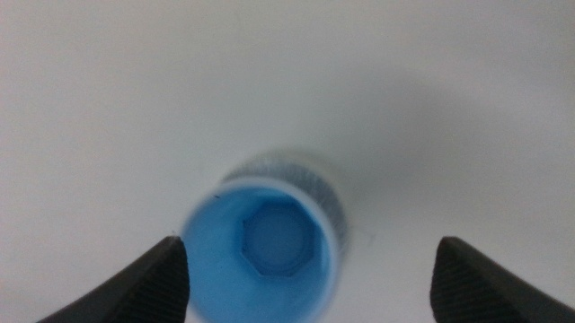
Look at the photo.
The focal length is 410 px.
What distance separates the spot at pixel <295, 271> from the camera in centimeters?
24.1 centimeters.
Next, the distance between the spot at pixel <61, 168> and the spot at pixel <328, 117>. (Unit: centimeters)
17.2 centimeters.
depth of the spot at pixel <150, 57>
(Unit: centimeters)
25.6 centimeters.
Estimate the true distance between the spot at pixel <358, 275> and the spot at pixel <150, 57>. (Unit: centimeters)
18.5 centimeters.
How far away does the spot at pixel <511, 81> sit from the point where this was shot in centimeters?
23.5 centimeters.
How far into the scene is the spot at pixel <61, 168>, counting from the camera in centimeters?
26.0 centimeters.
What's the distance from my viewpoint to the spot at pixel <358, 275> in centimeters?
24.1 centimeters.
